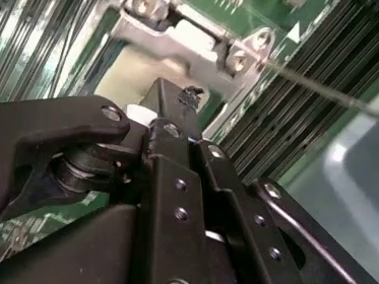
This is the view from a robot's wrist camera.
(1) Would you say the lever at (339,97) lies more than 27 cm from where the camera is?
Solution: no
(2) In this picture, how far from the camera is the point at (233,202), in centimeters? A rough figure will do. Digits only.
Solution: 10
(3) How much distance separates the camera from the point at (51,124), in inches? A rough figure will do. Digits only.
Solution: 4
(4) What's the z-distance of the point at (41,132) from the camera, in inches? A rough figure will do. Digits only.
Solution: 3
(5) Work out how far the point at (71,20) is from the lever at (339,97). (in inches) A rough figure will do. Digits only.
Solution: 5
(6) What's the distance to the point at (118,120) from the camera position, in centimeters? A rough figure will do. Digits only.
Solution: 11
